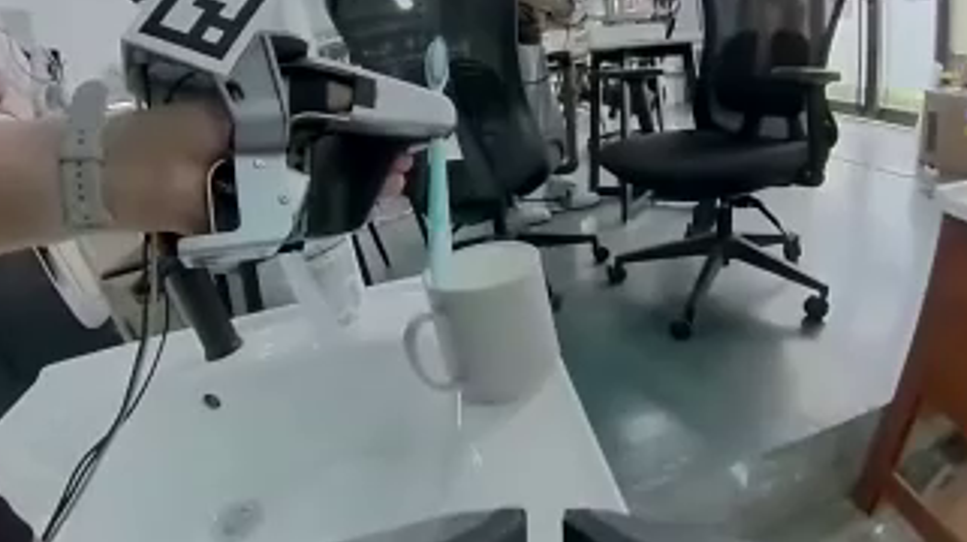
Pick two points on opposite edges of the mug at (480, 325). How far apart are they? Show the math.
Real span ≈ 10.8 cm
Endpoints: (480, 245), (480, 401)
Apparent span = 401 − 245 = 156 px
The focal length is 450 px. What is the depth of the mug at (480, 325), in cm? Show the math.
Depth = focal length × real span / apparent span = 450 × 10.8 / 156 = 31.2 cm
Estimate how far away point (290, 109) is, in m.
0.221
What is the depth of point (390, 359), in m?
0.417
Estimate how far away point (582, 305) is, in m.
1.372
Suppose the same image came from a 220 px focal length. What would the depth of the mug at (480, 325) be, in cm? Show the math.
Depth = focal length × real span / apparent span = 220 × 10.8 / 156 = 15.2 cm
